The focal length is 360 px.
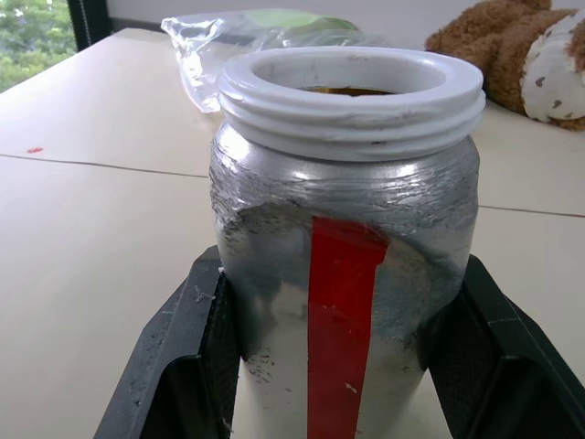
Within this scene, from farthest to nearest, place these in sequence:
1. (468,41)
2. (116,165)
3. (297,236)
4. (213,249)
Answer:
(468,41) > (116,165) > (213,249) > (297,236)

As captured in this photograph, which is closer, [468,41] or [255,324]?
[255,324]

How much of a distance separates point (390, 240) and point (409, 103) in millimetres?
20

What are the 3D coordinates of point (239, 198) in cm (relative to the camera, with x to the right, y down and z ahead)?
(-0.9, -0.4, 6.0)

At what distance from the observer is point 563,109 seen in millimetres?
364

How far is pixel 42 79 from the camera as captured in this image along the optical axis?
0.306m

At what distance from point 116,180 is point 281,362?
17.9 centimetres

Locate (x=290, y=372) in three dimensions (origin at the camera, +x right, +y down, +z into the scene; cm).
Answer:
(0.0, 3.0, 7.1)

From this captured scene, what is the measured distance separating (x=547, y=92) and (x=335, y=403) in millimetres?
425

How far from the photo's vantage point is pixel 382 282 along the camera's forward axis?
0.191 ft

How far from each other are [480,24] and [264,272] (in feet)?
1.666

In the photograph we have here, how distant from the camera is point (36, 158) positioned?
21.6 cm

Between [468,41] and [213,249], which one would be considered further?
[468,41]

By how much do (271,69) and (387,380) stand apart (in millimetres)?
65

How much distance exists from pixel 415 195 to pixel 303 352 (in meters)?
0.035

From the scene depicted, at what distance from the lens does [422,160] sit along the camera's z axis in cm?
5.5

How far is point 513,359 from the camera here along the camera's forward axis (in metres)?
0.057

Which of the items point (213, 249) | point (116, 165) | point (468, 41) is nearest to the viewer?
point (213, 249)

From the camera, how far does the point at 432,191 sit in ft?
0.184

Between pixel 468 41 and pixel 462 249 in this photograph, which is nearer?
pixel 462 249

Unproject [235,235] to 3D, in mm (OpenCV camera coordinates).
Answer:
(-10, 3, 62)

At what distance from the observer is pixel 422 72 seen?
69mm

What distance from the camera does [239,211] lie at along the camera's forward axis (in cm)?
6.0
